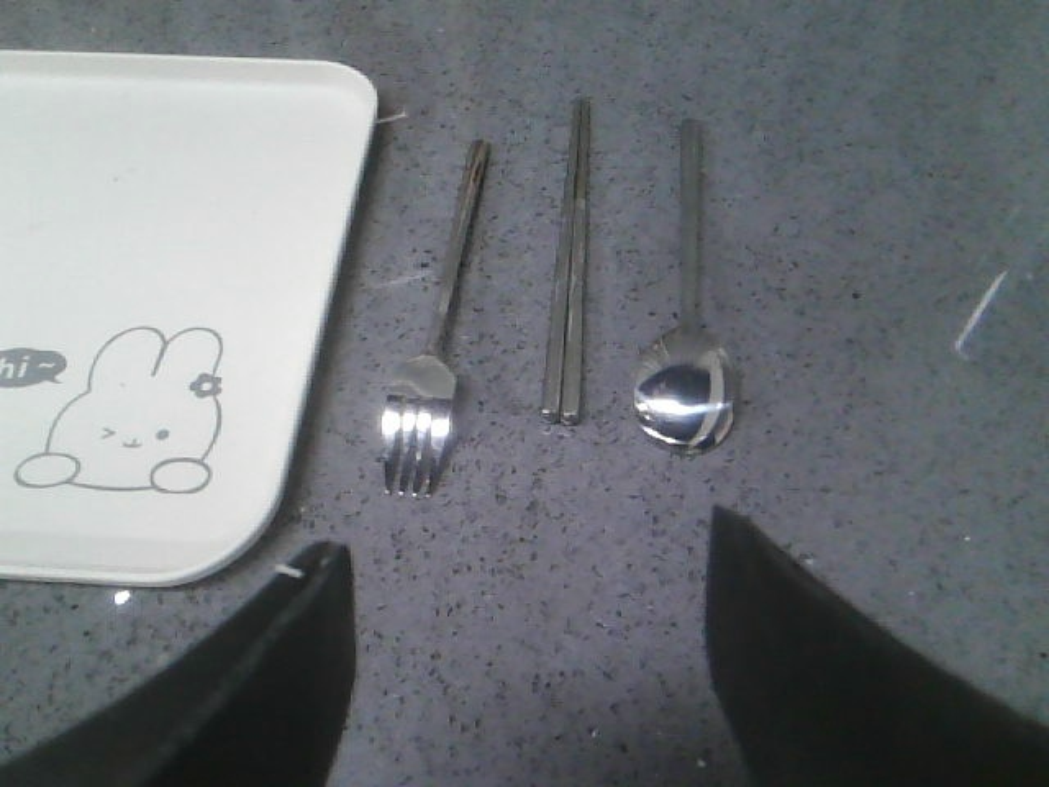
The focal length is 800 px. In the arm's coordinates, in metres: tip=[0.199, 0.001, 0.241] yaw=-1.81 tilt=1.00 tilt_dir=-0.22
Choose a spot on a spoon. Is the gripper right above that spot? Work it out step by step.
Spoon: at (685, 376)
Going straight down, the gripper lands at: (555, 781)
Gap right in the picture ≈ 0.052 m
Gap up in the picture ≈ 0.135 m
Picture right, in the arm's axes = (cos(yaw), sin(yaw)) = (cos(-1.81), sin(-1.81)) = (-0.237, -0.972)
Picture up, in the arm's axes = (-sin(yaw), cos(yaw)) = (0.972, -0.237)
Move = gap right × picture right + gap up × picture up = 0.052 × (-0.237, -0.972) + 0.135 × (0.972, -0.237) = (0.119, -0.083) m
Goal = tip + move = (0.199, 0.001) + (0.119, -0.083) = (0.318, -0.082) m
Length of the move = √(0.119² + (-0.083)²) = 0.145 m
Lined up (within 0.02 m)? 0.145 ≥ 0.02, so no
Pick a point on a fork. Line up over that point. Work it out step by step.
Fork: at (417, 413)
Going straight down, the gripper lands at: (555, 781)
Gap right in the picture ≈ -0.047 m
Gap up in the picture ≈ 0.119 m
Picture right, in the arm's axes = (cos(yaw), sin(yaw)) = (cos(-1.81), sin(-1.81)) = (-0.237, -0.972)
Picture up, in the arm's axes = (-sin(yaw), cos(yaw)) = (0.972, -0.237)
Move = gap right × picture right + gap up × picture up = -0.047 × (-0.237, -0.972) + 0.119 × (0.972, -0.237) = (0.127, 0.017) m
Goal = tip + move = (0.199, 0.001) + (0.127, 0.017) = (0.326, 0.018) m
Length of the move = √(0.127² + 0.017²) = 0.128 m
Lined up to begin with (within 0.02 m)? 0.128 ≥ 0.02, so no
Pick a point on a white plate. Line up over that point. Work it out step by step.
White plate: at (181, 189)
Going straight down, the gripper lands at: (555, 781)
Gap right in the picture ≈ -0.159 m
Gap up in the picture ≈ 0.239 m
Picture right, in the arm's axes = (cos(yaw), sin(yaw)) = (cos(-1.81), sin(-1.81)) = (-0.237, -0.972)
Picture up, in the arm's axes = (-sin(yaw), cos(yaw)) = (0.972, -0.237)
Move = gap right × picture right + gap up × picture up = -0.159 × (-0.237, -0.972) + 0.239 × (0.972, -0.237) = (0.270, 0.098) m
Goal = tip + move = (0.199, 0.001) + (0.270, 0.098) = (0.469, 0.099) m
Length of the move = √(0.270² + 0.098²) = 0.287 m
Lined up to begin with (within 0.02 m)? 0.287 ≥ 0.02, so no
